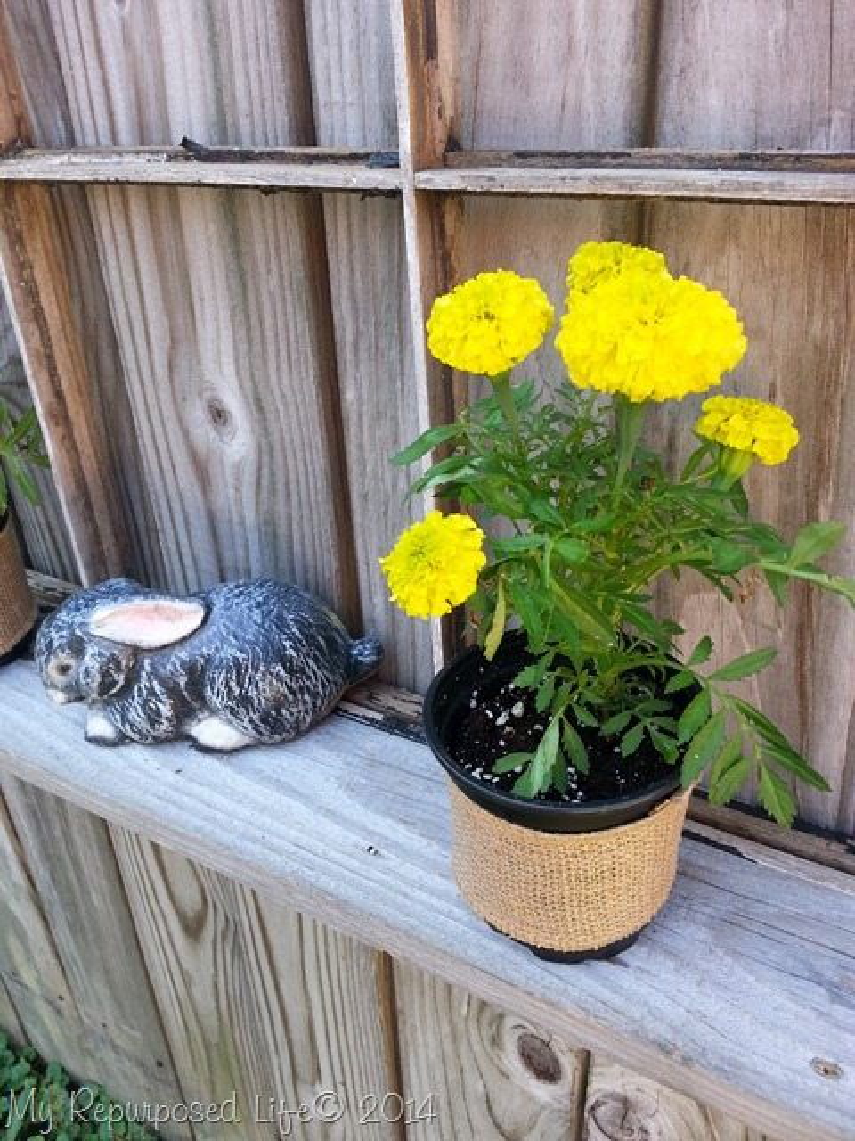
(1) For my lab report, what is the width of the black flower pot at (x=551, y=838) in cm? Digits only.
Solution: 10.7
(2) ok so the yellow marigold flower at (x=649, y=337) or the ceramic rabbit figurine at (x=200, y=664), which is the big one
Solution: ceramic rabbit figurine
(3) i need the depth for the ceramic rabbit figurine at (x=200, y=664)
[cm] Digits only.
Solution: 77.6
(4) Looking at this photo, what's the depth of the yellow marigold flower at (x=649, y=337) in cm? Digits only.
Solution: 52.9
